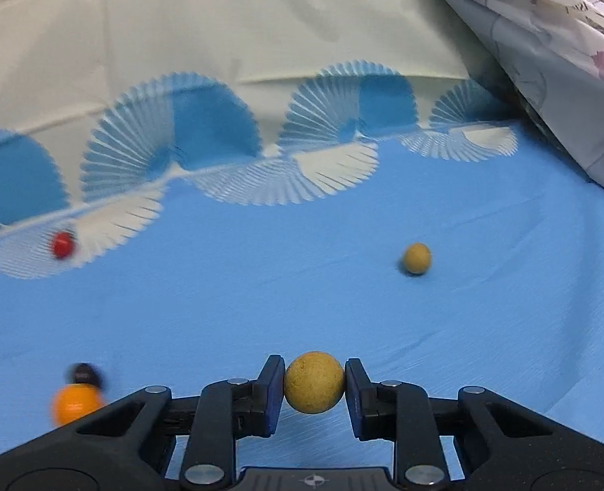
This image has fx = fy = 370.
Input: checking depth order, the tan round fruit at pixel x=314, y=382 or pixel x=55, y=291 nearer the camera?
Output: tan round fruit at pixel x=314, y=382
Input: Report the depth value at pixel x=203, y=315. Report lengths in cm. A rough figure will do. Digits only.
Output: 29
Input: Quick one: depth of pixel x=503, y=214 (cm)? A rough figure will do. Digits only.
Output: 38
